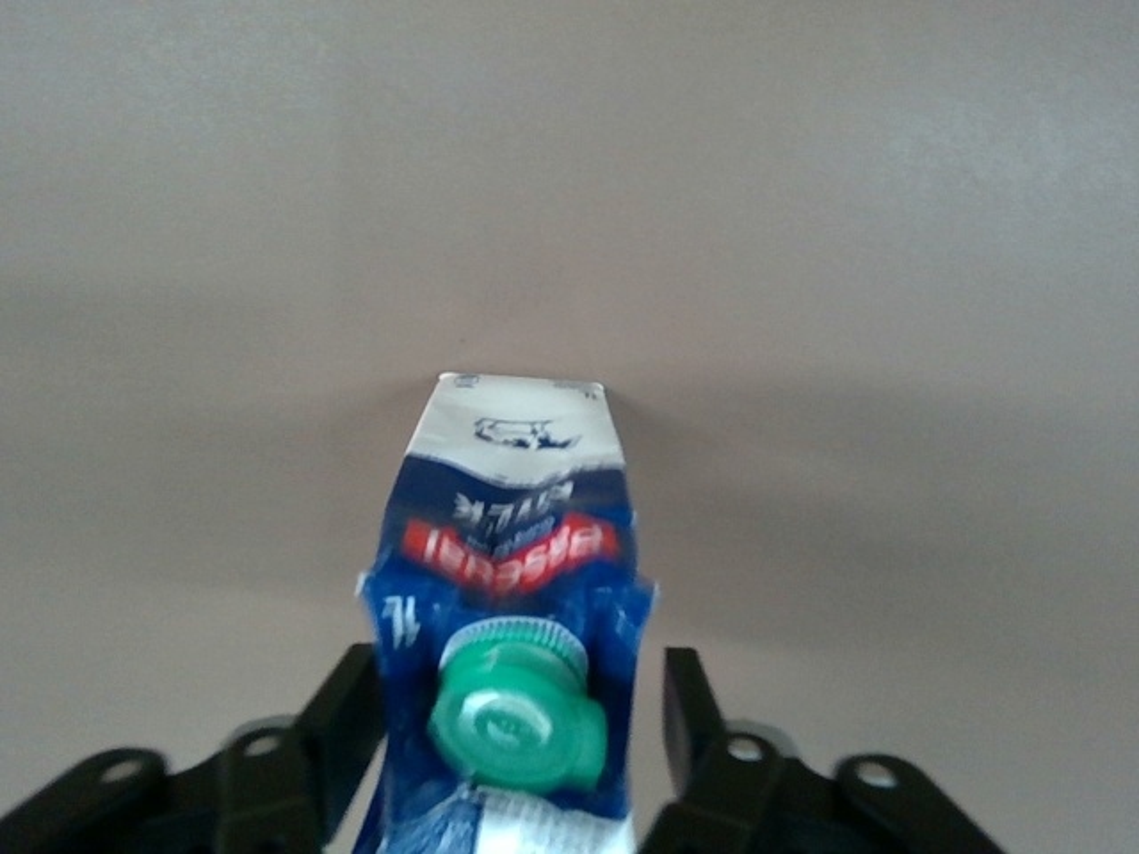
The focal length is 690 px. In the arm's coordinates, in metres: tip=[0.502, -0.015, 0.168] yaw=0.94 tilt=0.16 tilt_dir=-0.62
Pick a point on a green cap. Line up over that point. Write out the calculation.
Green cap: at (516, 710)
Going straight down, the gripper lands at: (528, 680)
Offset right in the image: about 0.000 m
Offset up in the image: about 0.014 m (measured in the arm's xy plane; from this camera angle, the point appears below the landing spot)
Image right, in the arm's axes = (cos(yaw), sin(yaw)) = (cos(0.94), sin(0.94)) = (0.590, 0.808)
Image up, in the arm's axes = (-sin(yaw), cos(yaw)) = (-0.808, 0.590)
Move = offset right * image right + offset up * image up = 0.000 * (0.590, 0.808) + 0.014 * (-0.808, 0.590) = (-0.011, 0.008) m
Target = tip + move = (0.502, -0.015) + (-0.011, 0.008) = (0.491, -0.007) m
Distance to move = sqrt((-0.011)^2 + 0.008^2) = 0.014 m
Lined up before moving (within 0.02 m)? 0.014 < 0.02, so yes
